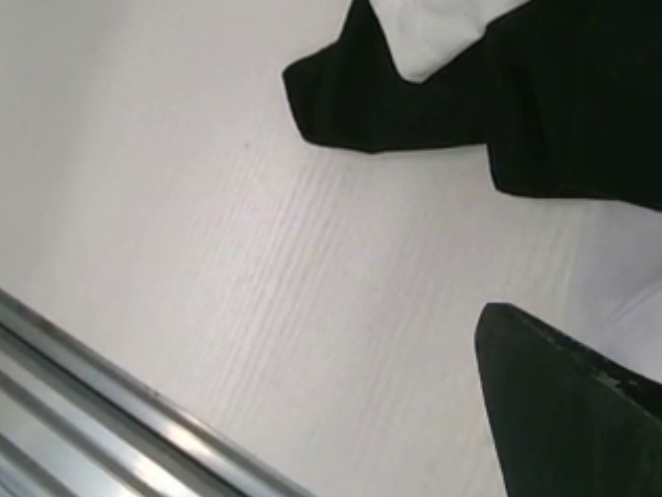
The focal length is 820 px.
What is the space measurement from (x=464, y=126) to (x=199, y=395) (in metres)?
0.173

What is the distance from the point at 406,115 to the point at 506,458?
0.211 metres

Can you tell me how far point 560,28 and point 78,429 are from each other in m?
0.298

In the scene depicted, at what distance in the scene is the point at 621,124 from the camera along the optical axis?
0.274 metres

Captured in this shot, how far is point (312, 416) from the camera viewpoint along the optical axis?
1.169 ft

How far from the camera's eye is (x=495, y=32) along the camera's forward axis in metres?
0.283

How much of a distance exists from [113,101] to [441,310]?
0.671ft

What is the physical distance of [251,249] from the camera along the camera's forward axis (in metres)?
0.374

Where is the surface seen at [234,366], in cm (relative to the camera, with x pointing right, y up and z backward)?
(-4.5, -5.3, -37.5)

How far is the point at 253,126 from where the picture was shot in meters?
0.378

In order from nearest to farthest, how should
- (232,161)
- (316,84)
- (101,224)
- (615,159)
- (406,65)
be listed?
(615,159) < (406,65) < (316,84) < (232,161) < (101,224)

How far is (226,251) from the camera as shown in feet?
1.247

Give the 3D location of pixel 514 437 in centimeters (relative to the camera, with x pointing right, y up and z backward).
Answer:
(2.9, -3.0, -13.5)

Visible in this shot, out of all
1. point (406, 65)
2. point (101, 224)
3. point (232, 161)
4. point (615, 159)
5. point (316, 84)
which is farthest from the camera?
point (101, 224)

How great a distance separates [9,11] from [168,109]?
140 mm

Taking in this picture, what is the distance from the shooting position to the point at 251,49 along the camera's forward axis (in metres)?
0.381

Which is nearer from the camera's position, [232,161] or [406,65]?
[406,65]

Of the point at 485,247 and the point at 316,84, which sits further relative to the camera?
the point at 316,84

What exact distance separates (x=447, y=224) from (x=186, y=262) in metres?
0.129

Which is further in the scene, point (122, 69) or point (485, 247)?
point (122, 69)

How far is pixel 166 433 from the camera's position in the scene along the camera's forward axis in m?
0.390

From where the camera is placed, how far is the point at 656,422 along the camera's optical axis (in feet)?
0.315

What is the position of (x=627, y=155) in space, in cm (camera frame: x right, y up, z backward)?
(9.7, 3.1, -28.0)
